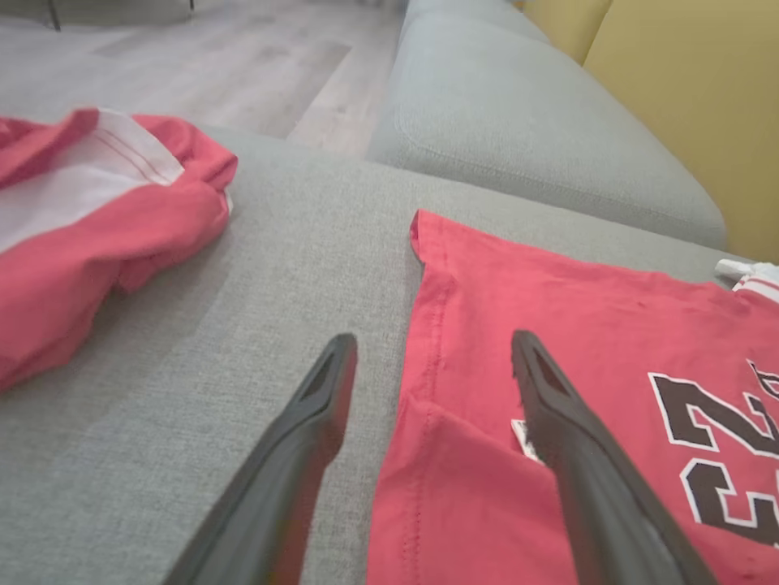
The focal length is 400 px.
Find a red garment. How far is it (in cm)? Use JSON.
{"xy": [69, 205], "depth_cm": 15.5}
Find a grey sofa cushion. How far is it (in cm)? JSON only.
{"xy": [501, 120], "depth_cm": 57.1}
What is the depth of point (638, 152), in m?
0.630
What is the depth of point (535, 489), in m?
0.150
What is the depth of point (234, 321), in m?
0.193
